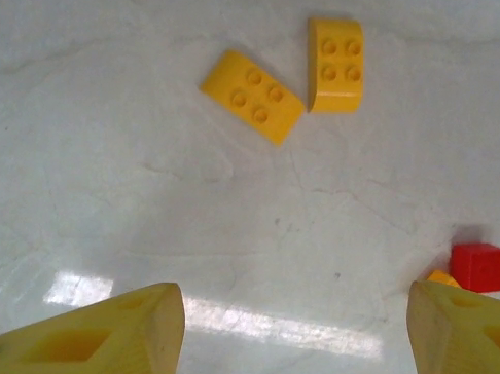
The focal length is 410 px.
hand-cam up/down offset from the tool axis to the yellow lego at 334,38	0.024 metres up
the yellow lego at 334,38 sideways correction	0.027 metres to the right
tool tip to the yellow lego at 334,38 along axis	0.192 metres
